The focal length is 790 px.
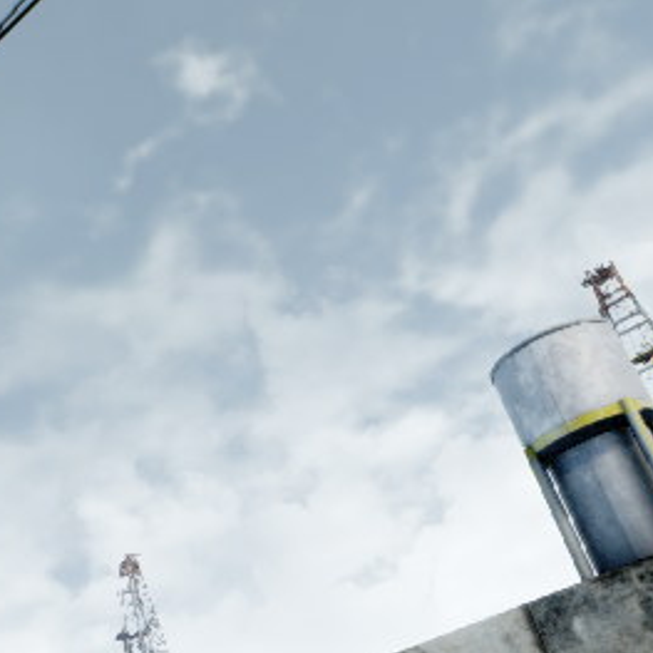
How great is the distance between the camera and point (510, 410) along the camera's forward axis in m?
25.9

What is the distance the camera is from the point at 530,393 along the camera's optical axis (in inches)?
979

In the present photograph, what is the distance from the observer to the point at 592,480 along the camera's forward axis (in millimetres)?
23486

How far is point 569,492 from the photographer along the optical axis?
24.1 metres

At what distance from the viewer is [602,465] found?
2346 centimetres

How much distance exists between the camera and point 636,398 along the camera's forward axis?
24.1 metres

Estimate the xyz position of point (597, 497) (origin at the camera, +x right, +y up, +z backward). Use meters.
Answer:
(7.86, -5.24, -23.29)

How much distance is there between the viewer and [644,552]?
22.2 meters

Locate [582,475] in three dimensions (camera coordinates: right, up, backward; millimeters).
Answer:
(7544, -4666, -23722)

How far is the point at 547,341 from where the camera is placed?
2494 centimetres

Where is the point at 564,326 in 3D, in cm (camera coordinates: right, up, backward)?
(723, -27, -2498)

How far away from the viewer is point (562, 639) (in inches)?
232
